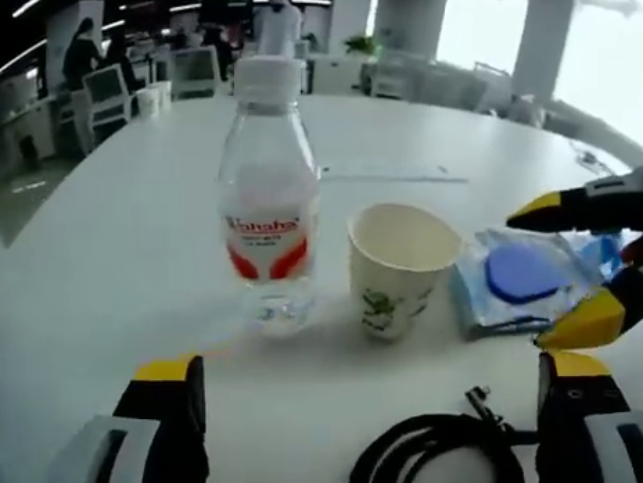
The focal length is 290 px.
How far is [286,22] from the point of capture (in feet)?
6.603

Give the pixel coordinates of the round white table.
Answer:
(71, 265)

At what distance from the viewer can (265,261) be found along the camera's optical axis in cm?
15.6

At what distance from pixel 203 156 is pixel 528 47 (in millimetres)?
3094

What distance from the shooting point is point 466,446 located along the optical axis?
13.7cm

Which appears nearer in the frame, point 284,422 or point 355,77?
point 284,422

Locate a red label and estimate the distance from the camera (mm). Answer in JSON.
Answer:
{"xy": [270, 215], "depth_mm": 139}

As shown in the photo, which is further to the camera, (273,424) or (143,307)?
(143,307)

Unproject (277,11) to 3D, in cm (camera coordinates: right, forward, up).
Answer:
(-45.5, 194.4, 194.2)

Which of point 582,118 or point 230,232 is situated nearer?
point 230,232

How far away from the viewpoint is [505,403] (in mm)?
158

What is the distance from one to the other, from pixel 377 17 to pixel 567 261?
595.6 centimetres

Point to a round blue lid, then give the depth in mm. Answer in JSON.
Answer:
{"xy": [525, 279], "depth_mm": 241}

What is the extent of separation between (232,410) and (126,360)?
9.5cm

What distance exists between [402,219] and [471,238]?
16.5 cm

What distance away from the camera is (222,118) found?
63.3 centimetres

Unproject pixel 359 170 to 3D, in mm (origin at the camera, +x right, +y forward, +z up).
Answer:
(57, 433, 108)

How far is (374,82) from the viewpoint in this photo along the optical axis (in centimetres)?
264.8

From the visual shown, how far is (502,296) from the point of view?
23.0cm

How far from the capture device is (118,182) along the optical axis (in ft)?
1.254
